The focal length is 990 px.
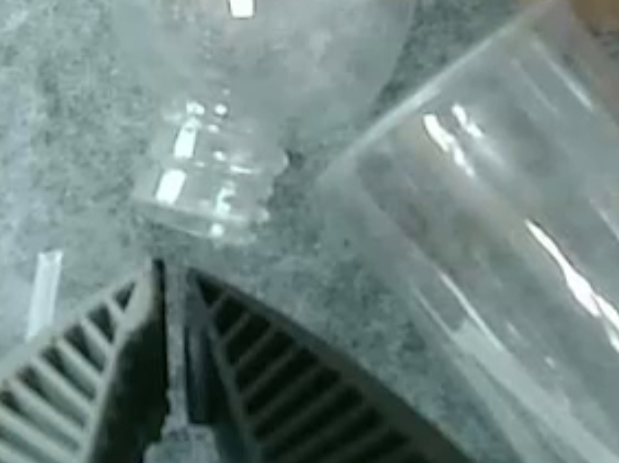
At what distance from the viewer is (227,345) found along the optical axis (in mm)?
118

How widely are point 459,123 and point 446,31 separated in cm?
2.2

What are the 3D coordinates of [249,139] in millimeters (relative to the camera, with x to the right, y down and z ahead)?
(-9, -14, 148)

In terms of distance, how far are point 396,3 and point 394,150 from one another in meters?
0.029

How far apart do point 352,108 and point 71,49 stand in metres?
0.048

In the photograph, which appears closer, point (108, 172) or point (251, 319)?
point (251, 319)

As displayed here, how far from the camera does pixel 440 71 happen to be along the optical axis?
163 millimetres

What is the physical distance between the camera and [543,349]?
0.489 ft

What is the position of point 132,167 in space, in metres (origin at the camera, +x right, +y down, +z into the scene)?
(-0.028, -0.010, 0.158)

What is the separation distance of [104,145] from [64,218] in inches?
0.52

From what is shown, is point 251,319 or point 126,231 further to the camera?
point 126,231

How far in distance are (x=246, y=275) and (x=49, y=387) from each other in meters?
0.050

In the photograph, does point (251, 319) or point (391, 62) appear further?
point (391, 62)

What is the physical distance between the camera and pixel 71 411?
10.6 cm

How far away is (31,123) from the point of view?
158 mm

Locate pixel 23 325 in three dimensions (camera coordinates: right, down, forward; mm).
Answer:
(-44, 14, 150)

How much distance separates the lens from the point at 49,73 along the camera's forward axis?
160mm

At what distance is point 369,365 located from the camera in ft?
0.500

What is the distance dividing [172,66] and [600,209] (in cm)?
6.9

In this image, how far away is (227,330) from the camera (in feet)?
0.408

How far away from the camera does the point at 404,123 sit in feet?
0.500
